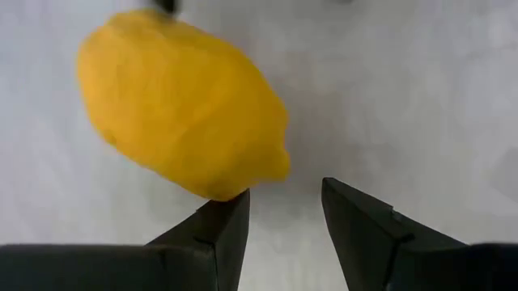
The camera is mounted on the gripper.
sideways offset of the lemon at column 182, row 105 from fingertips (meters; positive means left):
+0.031
